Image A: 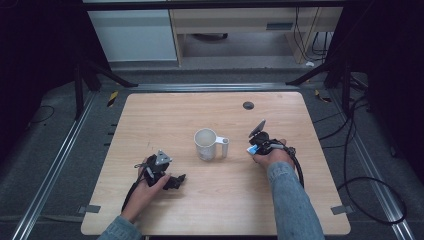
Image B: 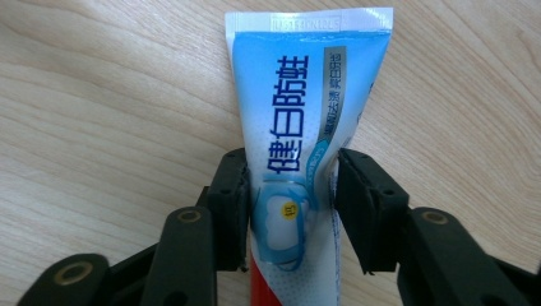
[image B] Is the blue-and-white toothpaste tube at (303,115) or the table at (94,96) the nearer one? The blue-and-white toothpaste tube.
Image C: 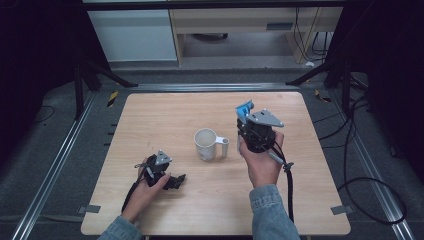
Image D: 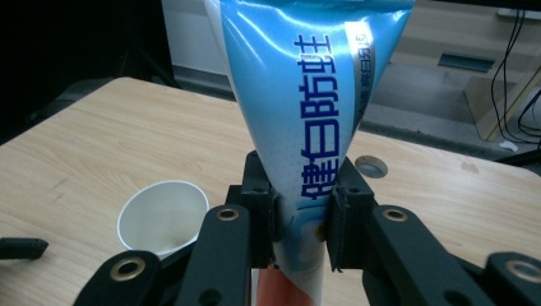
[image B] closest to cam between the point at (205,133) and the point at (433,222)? The point at (433,222).
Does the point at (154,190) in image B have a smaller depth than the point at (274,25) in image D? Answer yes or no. No.
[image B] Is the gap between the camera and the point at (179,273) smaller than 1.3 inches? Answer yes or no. No.
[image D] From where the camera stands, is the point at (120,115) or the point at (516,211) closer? The point at (516,211).
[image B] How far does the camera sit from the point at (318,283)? About 3.4 inches.
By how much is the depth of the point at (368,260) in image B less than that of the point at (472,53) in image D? 46.2 inches.
